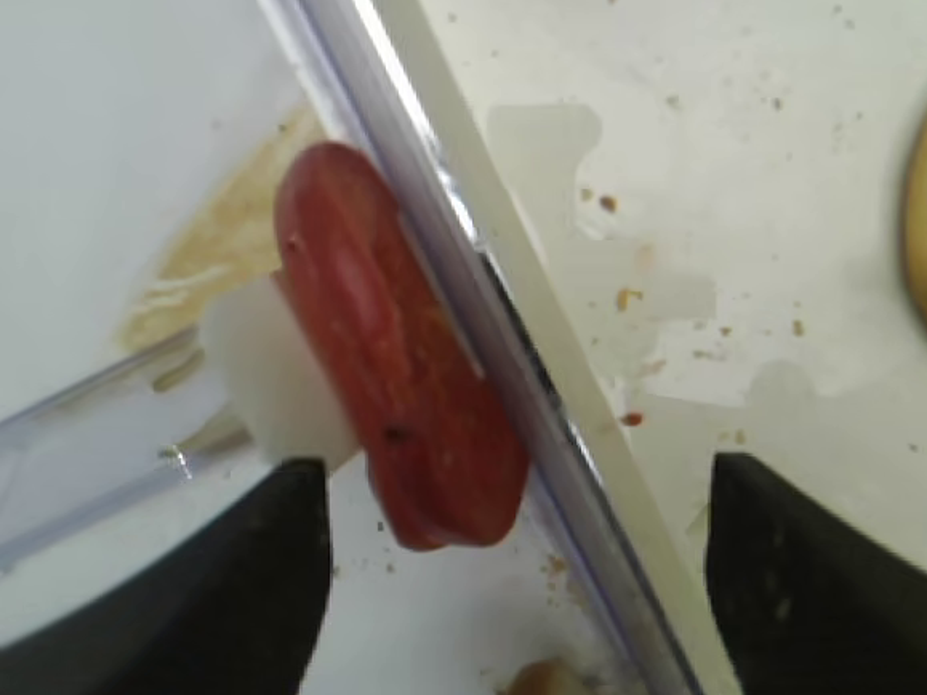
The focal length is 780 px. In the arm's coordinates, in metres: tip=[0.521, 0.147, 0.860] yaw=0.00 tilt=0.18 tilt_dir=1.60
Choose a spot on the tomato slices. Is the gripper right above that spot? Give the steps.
Tomato slices: at (399, 353)
Where the gripper would land: (517, 411)
Error right in the image: about -0.023 m
Error up in the image: about 0.019 m
Image right, in the arm's axes = (cos(yaw), sin(yaw)) = (cos(0.00), sin(0.00)) = (1.000, 0.000)
Image up, in the arm's axes = (-sin(yaw), cos(yaw)) = (0.000, 1.000)
Move = error right * image right + error up * image up = -0.023 * (1.000, 0.000) + 0.019 * (0.000, 1.000) = (-0.023, 0.019) m
Target = tip + move = (0.521, 0.147) + (-0.023, 0.019) = (0.498, 0.166) m
Length of the move = sqrt((-0.023)^2 + 0.019^2) = 0.030 m
Lined up (within 0.02 m)? 0.030 >= 0.02, so no
